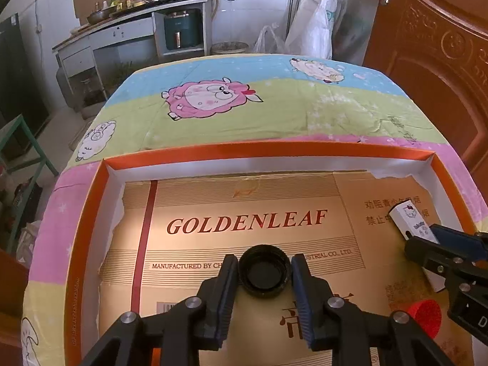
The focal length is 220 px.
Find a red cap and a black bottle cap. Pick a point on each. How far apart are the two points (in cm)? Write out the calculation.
Red cap: at (425, 315), depth: about 10.1 cm
Black bottle cap: at (265, 272), depth: about 11.7 cm
Gap across the image: about 11.0 cm
Depth gap = 11.7 - 10.1 = 1.6 cm
Straight-line distance = sqrt(gap across the image^2 + depth gap^2) = sqrt(11.0^2 + 1.6^2) = 11.1 cm
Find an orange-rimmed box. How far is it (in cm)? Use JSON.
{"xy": [90, 211], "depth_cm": 11.6}
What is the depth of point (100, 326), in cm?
9.3
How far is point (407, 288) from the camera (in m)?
0.123
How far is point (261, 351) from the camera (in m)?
0.100
